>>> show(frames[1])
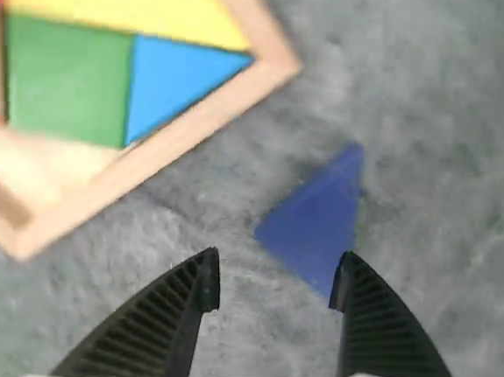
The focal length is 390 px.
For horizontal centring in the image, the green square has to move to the right.
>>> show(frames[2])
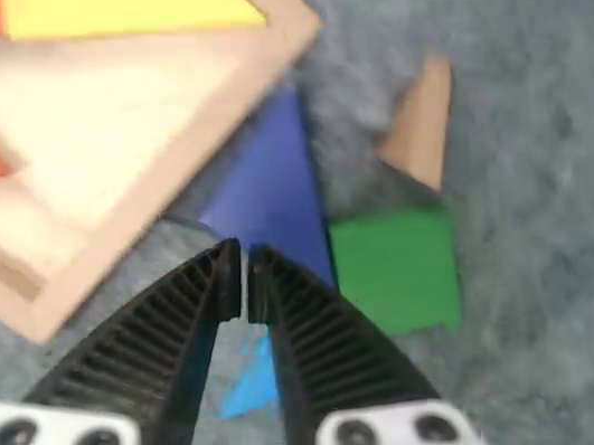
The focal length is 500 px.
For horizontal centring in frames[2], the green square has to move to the left.
